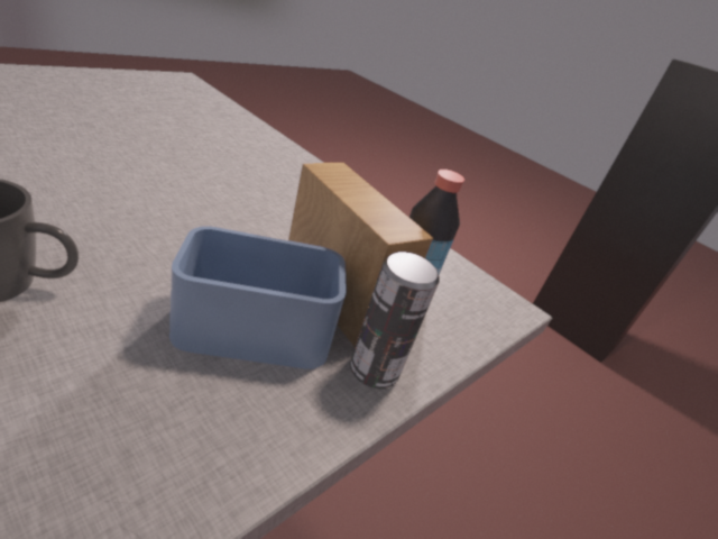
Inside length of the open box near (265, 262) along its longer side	5.8 inches
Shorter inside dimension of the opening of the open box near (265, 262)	3.3 inches
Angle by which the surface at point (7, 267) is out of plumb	5°
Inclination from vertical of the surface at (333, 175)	90°
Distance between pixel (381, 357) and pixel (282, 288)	5.8 inches
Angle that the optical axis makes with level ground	33°
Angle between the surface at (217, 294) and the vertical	0°
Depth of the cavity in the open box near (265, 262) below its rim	3.2 inches
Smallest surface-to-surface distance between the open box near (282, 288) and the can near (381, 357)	1.0 inches
